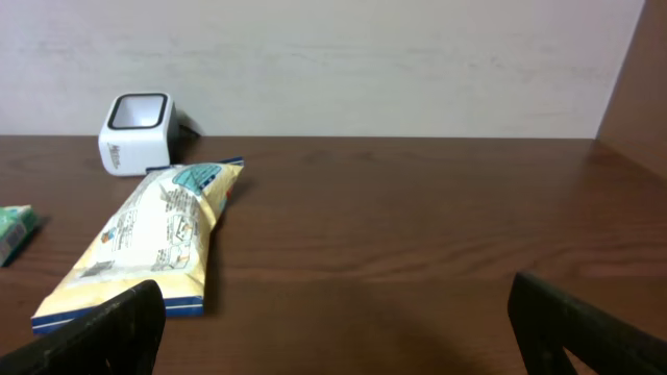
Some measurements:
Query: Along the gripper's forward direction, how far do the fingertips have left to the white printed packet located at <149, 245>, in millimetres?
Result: 180 millimetres.
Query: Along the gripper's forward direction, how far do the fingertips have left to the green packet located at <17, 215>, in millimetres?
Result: 228 millimetres.
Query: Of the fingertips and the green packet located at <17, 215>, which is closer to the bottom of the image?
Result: The fingertips.
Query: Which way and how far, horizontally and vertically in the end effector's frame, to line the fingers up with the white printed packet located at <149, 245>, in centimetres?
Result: 16.4 centimetres left, 10.3 centimetres down.
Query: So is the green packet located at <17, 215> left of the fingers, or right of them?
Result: Left.
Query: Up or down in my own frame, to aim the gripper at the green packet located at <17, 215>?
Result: Down.
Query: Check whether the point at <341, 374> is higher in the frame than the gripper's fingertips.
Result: No.
